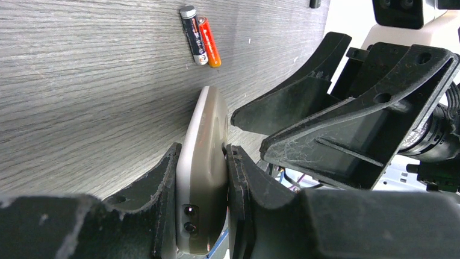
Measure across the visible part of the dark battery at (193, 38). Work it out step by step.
Real size ~ 4.2 cm
Endpoints: (186, 6), (200, 64)
Size in pixels = sqrt((200 - 186)**2 + (64 - 6)**2) = 60 px
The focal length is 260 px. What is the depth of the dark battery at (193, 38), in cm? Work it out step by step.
Distance = focal length * real size / size in pixels = 260 * 4.2 / 60 = 18.2 cm
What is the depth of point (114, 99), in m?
0.141
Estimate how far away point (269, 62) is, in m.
0.354
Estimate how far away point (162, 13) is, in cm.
15.7
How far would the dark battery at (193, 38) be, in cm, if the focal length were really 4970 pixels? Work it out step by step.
Distance = focal length * real size / size in pixels = 4970 * 4.2 / 60 = 347.9 cm
